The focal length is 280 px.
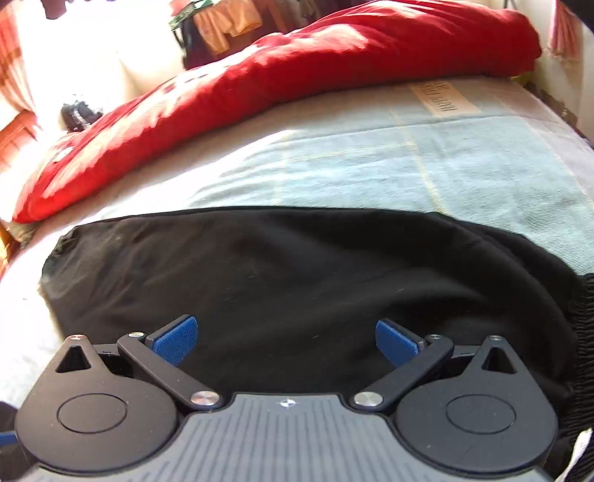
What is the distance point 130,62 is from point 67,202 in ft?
6.673

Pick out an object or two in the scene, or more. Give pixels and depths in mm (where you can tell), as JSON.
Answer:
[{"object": "black trousers", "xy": [277, 267], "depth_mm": 220}, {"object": "ribbed waistband", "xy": [583, 334]}]

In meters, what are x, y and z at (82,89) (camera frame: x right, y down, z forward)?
(-1.523, -1.226, 1.324)

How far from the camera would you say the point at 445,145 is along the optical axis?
0.846ft

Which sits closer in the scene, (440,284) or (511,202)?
(440,284)

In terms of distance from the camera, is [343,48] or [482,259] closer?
[482,259]

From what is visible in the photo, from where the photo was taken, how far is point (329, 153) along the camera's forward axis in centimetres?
31.0

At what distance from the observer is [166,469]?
0.115 feet

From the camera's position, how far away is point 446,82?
1.145 feet

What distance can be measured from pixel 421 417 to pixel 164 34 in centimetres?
254.3

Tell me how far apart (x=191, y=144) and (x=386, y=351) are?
1.686 feet

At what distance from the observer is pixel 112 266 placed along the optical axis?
33.0cm

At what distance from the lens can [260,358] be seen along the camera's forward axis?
0.173 m

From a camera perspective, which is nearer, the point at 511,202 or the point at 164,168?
the point at 511,202

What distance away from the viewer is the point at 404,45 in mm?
332

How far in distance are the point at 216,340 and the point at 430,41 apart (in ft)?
1.740

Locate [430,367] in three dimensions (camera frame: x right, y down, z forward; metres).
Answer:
(0.041, 0.033, 0.068)

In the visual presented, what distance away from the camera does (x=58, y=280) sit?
0.401 meters
